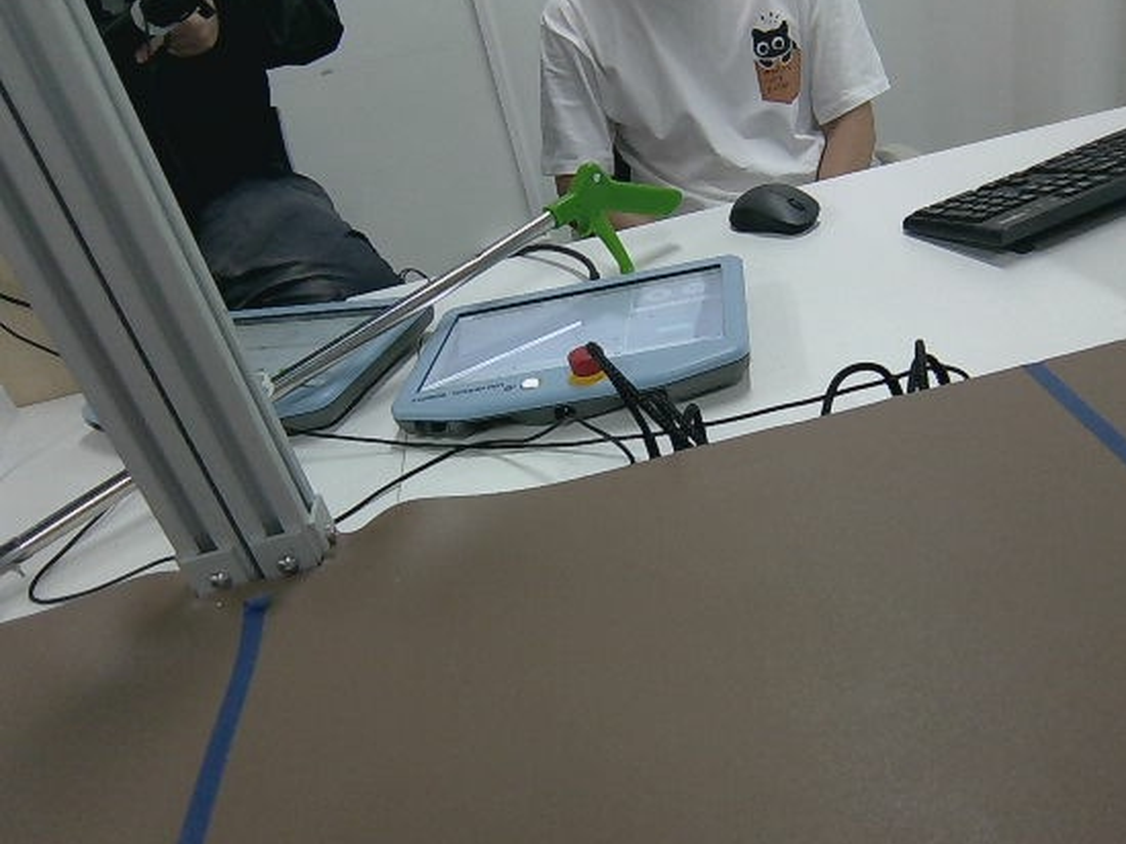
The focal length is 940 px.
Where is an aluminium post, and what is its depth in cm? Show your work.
Location: (144, 326)
Edges: (45, 325), (199, 252)
Size in the image = sqrt((199 - 45)^2 + (325 - 252)^2) = 170 px
True size: about 6.7 cm
Distance = focal length * true size / size in the image = 940 * 6.7 / 170 = 37.0 cm
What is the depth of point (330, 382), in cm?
84.5
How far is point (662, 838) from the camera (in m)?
0.304
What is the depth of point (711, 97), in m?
1.487
